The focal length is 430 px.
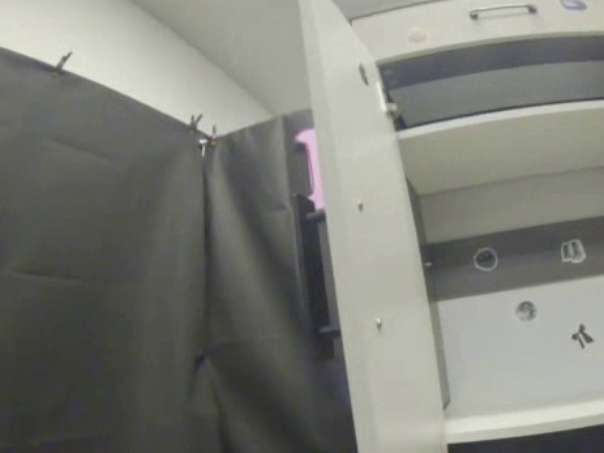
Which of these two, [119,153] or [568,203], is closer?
[568,203]

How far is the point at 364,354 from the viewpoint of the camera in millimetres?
286

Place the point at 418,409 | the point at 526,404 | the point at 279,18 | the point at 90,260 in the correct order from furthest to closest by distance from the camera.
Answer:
the point at 279,18 > the point at 90,260 > the point at 526,404 > the point at 418,409

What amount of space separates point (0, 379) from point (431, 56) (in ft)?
3.717

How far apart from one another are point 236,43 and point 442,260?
219.5 cm

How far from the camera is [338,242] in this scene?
0.318m

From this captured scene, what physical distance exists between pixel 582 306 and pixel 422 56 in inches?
25.12

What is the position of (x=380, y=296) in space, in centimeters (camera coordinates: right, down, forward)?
(6.9, 7.0, 35.7)

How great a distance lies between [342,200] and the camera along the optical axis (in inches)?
12.99

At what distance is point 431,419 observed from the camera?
0.426 meters

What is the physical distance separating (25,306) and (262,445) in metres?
0.701

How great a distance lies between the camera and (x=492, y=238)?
81.9 centimetres

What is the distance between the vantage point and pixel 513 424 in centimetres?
46.1

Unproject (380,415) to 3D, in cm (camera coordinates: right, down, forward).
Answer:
(5.8, 16.2, 28.1)

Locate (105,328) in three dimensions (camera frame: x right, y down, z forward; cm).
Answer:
(-52.7, 27.4, 98.5)

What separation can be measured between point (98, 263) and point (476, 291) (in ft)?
3.173

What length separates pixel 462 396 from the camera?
73.7 centimetres

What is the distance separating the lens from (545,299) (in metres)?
0.725

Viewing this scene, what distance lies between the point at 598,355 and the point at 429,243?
45.1cm

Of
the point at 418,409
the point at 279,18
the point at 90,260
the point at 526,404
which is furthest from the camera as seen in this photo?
the point at 279,18

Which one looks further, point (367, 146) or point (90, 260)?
point (90, 260)

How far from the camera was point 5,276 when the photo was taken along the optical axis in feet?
2.611

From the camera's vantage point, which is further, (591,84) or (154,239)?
(154,239)
